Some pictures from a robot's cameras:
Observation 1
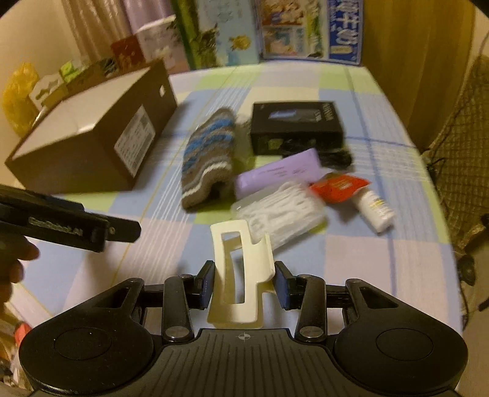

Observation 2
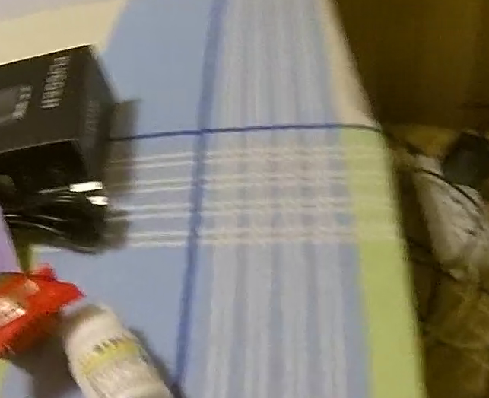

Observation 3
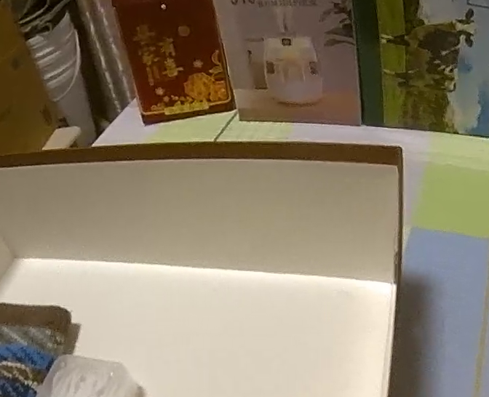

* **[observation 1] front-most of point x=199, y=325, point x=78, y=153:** point x=199, y=325
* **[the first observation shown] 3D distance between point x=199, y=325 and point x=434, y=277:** 23.9 centimeters
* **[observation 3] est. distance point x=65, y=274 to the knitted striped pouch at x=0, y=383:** 13.3 centimeters
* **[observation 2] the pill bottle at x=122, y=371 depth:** 18.0 centimeters
